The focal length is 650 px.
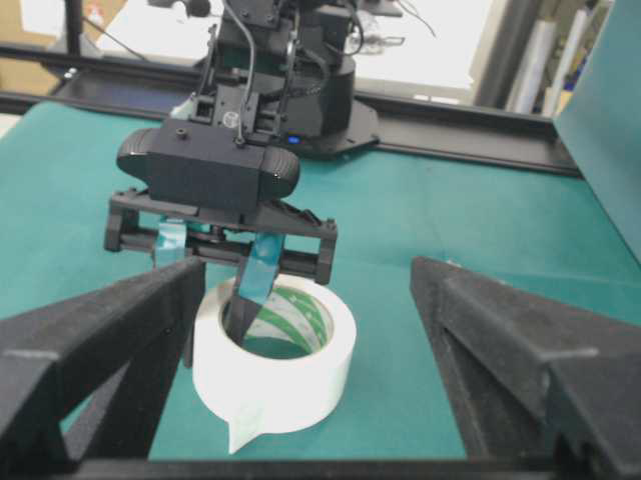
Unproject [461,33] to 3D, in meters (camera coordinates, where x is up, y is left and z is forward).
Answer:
(1.023, -0.683, 3.083)

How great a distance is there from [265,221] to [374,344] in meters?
0.181

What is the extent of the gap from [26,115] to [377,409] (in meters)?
0.613

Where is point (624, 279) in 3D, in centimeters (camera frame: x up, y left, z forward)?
(-2.9, -29.0, 61.5)

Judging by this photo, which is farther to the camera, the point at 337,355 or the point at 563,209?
the point at 563,209

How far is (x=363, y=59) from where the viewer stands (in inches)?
54.79

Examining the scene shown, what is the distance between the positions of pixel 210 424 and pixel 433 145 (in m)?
0.538

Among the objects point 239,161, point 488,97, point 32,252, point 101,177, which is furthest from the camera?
point 488,97

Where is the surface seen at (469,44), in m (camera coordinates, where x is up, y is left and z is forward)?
(0.987, -0.733, 3.135)

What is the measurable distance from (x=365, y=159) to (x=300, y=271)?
41.2 centimetres

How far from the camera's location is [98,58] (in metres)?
0.978

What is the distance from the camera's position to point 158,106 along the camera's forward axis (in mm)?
881

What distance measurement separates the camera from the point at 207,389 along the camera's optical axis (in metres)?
0.393

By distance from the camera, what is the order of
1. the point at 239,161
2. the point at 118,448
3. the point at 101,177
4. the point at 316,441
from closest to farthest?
1. the point at 118,448
2. the point at 239,161
3. the point at 316,441
4. the point at 101,177

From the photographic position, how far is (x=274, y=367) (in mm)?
369

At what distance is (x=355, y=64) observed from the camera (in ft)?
2.677

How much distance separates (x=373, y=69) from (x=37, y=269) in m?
0.952

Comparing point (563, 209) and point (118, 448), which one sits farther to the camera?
point (563, 209)

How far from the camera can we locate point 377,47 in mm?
1471

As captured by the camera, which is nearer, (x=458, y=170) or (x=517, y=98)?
(x=458, y=170)

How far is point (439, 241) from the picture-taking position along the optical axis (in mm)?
644

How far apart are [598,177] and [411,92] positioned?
23.67 inches

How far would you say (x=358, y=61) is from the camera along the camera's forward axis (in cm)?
139.1
